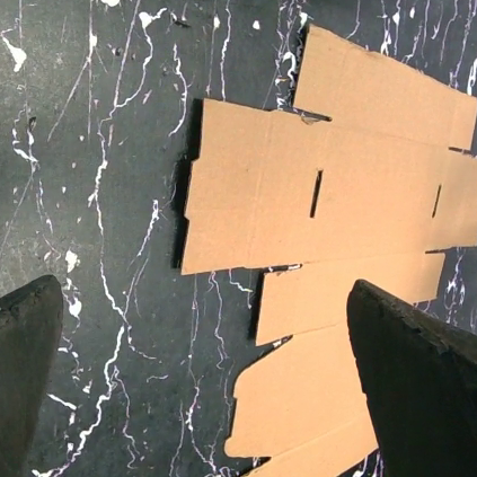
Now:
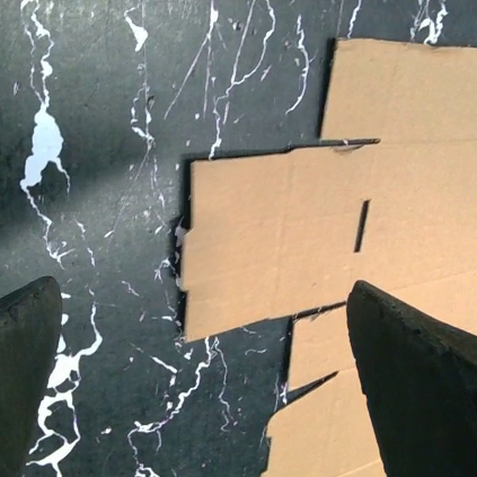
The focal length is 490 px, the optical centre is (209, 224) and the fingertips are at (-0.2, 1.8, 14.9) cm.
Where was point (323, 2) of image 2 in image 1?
[196, 33]
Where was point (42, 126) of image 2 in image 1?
out of view
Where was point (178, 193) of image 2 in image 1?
[67, 216]
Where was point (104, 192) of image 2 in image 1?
out of view
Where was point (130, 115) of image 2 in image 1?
[11, 136]
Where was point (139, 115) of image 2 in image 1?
[21, 136]
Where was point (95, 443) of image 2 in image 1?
out of view
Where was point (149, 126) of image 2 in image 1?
[32, 148]
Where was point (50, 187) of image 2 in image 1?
out of view
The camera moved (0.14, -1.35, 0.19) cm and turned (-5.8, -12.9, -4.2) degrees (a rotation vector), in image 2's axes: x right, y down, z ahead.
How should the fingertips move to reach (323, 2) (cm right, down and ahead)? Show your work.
Same point in image 1: (196, 33)
Lens distortion: small
Corrected for the turn = (196, 33) rotated by (5.8, 12.9, 4.2) degrees = (327, -28)
Shift in y = -28 - 2 = -30 px
Pixels from centre = -28 - 224 = -252 px
Depth = (focal length × move down - pixels from centre × move ahead) / shift = (490 × (-1.35) - (-252) × 0.19) / (-30) = (-661.5 - (-47.88)) / (-30) = -613.62 / (-30) = 20.5 cm
Right of the camera = (x - centre x) × depth / focal length = (323 - 209) × 20.5 / 490 = 4.8 cm
Down from the camera = (y - centre y) × depth / focal length = (2 - 224) × 20.5 / 490 = -9.3 cm
From the fingertips = (right, down, depth) - fingertips = (4.8, -9.3, 20.5) - (-0.2, 1.8, 14.9) = (5.0, -11.1, 5.6) cm
Between the fingers? no
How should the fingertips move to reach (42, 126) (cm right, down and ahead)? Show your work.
Same point in image 1: out of view, so can't triangulate
Depth ≈ 17.1 cm
Right of the camera = (x - centre x) × depth / focal length = (42 - 209) × 17.1 / 490 = -5.8 cm
Down from the camera = (y - centre y) × depth / focal length = (126 - 224) × 17.1 / 490 = -3.4 cm
From the fingertips = (right, down, depth) - fingertips = (-5.8, -3.4, 17.1) - (-0.2, 1.8, 14.9) = (-5.6, -5.2, 2.2) cm
Between the fingers? no
